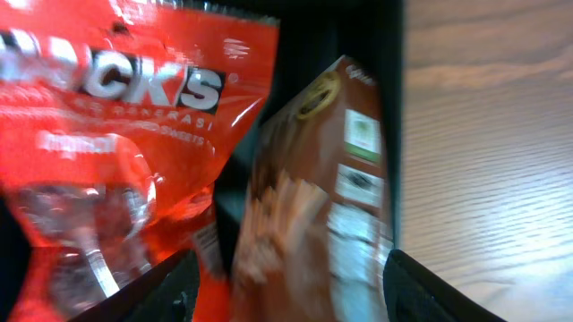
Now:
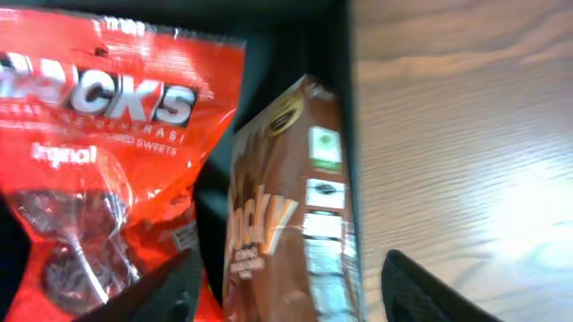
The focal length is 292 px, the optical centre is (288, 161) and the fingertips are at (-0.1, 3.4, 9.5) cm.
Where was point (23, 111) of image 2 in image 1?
[30, 95]
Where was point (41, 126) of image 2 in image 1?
[51, 112]
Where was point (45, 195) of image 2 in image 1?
[53, 191]
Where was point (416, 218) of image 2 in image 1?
[438, 238]
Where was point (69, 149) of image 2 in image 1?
[83, 138]
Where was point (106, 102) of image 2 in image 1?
[123, 86]
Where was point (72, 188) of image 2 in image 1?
[88, 182]
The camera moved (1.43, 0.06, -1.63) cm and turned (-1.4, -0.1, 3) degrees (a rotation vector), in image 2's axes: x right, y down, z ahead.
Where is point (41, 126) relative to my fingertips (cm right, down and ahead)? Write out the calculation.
Match in image 1: (51, 112)
Lens distortion: small
Without the rotation = (51, 112) rotated by (1.4, 0.1, -3) degrees = (48, 117)
Parallax in y = 117 - 126 = -9 px, too small to triangulate
Estimated depth ≈ 11.7 cm
Right of the camera ≈ -10.1 cm
Down from the camera ≈ -1.4 cm
From the fingertips = (right, down, depth) - fingertips = (-10.1, -1.4, 11.7) - (-0.1, 3.4, 9.5) = (-10.0, -4.8, 2.2) cm
Between the fingers? no
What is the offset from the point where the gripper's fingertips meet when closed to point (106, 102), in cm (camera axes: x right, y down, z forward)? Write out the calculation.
Match in image 1: (123, 86)
Lens distortion: small, but the shift is too small to rely on once the turn is undone
Estimated depth ≈ 12.4 cm
Right of the camera ≈ -7.9 cm
Down from the camera ≈ -2.5 cm
From the fingertips = (right, down, depth) - fingertips = (-7.9, -2.5, 12.4) - (-0.1, 3.4, 9.5) = (-7.8, -5.9, 2.9) cm
Between the fingers? no
